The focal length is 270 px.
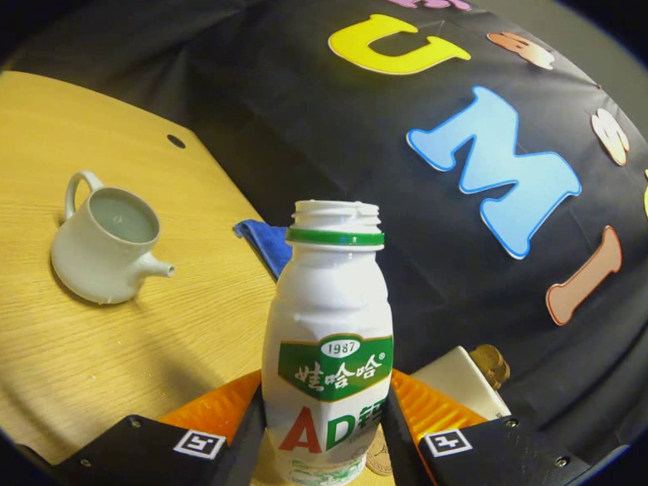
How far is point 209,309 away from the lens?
256 millimetres

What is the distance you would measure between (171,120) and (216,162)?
213 millimetres

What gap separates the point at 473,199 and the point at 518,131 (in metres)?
0.245

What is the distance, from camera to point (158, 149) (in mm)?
449

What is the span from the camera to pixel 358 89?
50.6cm

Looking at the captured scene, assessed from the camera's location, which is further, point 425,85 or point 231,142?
point 231,142

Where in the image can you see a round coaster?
(380, 461)

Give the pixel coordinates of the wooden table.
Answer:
[38, 352]

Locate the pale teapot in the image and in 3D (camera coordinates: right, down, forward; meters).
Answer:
(109,243), at (-0.135, -0.002, 0.127)

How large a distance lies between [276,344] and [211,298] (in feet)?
0.708

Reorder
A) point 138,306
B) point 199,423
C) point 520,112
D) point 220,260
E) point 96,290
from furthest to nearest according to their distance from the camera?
1. point 520,112
2. point 220,260
3. point 138,306
4. point 96,290
5. point 199,423

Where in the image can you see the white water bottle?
(328, 343)

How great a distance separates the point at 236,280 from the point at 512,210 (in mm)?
540

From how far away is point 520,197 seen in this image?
44.0 centimetres

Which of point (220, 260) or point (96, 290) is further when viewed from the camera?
point (220, 260)

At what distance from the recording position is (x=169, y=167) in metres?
0.435

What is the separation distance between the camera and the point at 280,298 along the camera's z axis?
3.76 inches

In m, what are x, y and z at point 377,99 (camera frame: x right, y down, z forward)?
(0.118, -0.363, 0.498)

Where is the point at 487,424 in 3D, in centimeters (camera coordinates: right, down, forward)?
(5.8, 7.1, 5.8)

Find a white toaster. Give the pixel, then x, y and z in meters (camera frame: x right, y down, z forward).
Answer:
[460, 375], at (0.233, 0.250, 0.354)

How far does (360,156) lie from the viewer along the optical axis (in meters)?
0.515

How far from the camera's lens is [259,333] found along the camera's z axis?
0.957ft
